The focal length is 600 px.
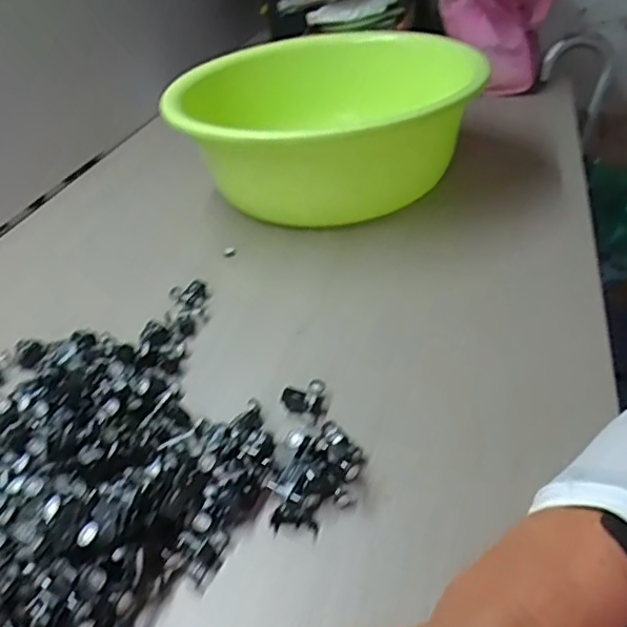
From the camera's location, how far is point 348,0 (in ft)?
2.840

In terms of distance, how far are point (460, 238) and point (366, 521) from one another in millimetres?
379

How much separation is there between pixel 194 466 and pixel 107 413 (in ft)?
0.242

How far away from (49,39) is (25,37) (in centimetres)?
4.8

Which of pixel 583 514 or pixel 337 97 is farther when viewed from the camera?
pixel 337 97

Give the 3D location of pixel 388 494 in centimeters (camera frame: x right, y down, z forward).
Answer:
(4.4, 10.6, 35.3)

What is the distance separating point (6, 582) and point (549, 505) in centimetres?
26.0

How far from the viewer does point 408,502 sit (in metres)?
0.352

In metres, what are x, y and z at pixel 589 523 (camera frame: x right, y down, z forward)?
(0.116, 0.088, 0.253)

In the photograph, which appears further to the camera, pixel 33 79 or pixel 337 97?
pixel 33 79

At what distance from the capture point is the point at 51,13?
1251 millimetres

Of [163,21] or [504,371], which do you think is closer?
[504,371]

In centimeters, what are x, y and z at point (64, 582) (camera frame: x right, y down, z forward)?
(-12.0, 13.0, 29.1)

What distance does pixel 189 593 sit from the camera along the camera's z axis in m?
0.318

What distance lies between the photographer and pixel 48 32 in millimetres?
1269

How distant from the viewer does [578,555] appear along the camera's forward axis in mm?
240

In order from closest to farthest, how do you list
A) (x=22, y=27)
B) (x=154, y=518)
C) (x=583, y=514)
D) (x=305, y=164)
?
(x=583, y=514) → (x=154, y=518) → (x=305, y=164) → (x=22, y=27)

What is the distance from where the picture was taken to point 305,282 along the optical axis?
660mm

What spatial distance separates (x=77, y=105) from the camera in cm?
138.7

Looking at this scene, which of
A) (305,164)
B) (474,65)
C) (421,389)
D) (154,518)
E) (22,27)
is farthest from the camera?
(22,27)

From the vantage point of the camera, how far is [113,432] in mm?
382

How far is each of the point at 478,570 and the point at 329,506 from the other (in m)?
0.111

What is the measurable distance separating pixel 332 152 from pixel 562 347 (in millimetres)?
391
